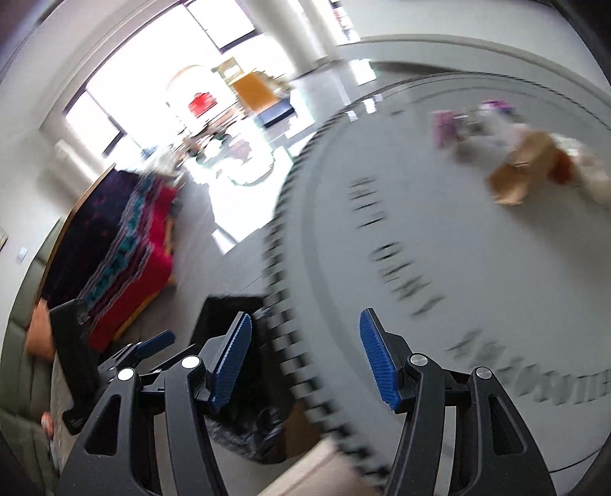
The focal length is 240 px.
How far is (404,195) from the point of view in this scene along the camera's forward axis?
0.767 feet

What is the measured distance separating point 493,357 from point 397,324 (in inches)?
3.34

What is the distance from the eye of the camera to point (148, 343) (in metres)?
0.225

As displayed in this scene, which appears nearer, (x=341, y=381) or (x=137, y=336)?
(x=341, y=381)

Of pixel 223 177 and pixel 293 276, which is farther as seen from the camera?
pixel 223 177

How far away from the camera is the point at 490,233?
0.166 m

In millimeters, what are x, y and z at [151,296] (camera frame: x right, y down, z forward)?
(-840, 213, 1063)

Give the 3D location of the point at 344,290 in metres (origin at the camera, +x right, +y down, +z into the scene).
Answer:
(0.035, 0.030, 0.208)

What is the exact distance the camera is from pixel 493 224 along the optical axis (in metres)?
0.168

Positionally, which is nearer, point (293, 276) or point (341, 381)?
point (341, 381)

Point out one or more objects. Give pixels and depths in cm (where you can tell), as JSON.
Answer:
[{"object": "brown paper", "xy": [516, 179]}, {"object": "bin bag", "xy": [218, 309], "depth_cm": 58.7}, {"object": "table", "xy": [477, 267], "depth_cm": 15.9}]

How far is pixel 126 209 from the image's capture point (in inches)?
38.46

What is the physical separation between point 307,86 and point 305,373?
9.479 feet

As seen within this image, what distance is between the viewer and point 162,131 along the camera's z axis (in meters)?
2.521

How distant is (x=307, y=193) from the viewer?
30.6 cm

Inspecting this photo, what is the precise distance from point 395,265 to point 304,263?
93mm

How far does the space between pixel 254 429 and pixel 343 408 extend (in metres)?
0.438

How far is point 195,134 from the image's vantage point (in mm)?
2172
